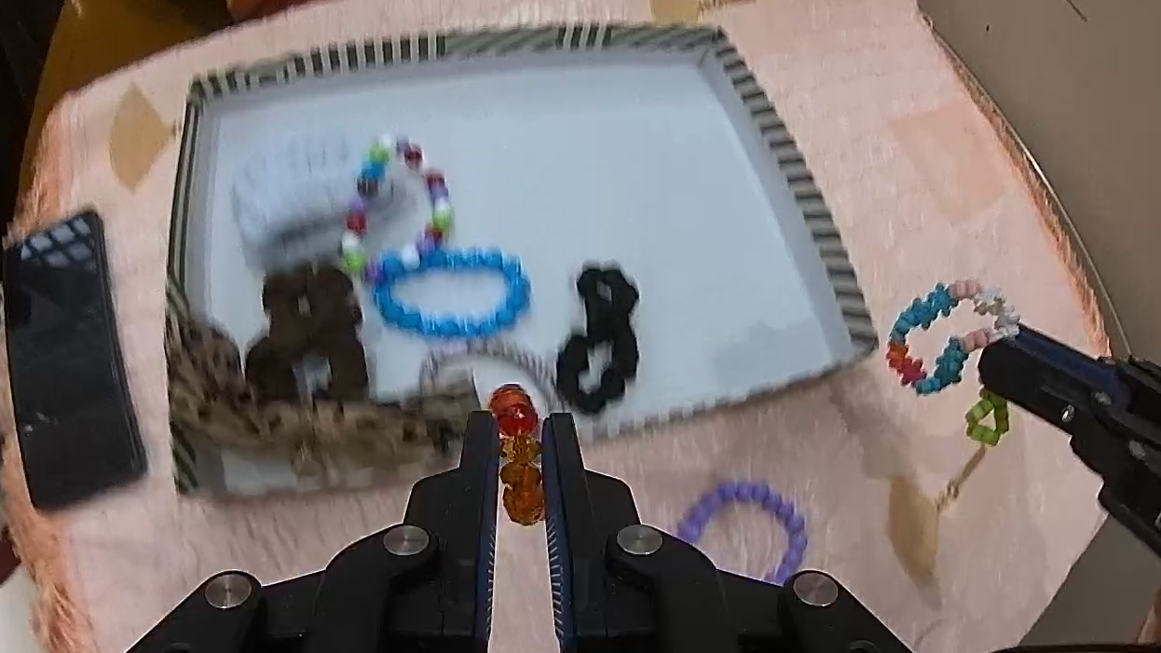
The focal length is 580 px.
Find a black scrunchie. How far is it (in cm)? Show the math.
Location: (599, 340)
Edge pixels: (588, 415), (613, 264)
Span in the image = √((613 − 588)² + (415 − 264)²) = 153 px
Real span ≈ 7.3 cm
Depth = focal length × real span / span in the image = 580 × 7.3 / 153 = 27.7 cm
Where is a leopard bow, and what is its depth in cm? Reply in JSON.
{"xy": [300, 424], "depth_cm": 21.7}
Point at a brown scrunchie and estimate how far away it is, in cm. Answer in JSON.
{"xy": [307, 340], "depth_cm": 23.2}
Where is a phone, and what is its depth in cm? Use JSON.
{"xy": [66, 355], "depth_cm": 22.7}
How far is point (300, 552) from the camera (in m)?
0.217
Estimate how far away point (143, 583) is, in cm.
19.7
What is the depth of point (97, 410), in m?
0.221
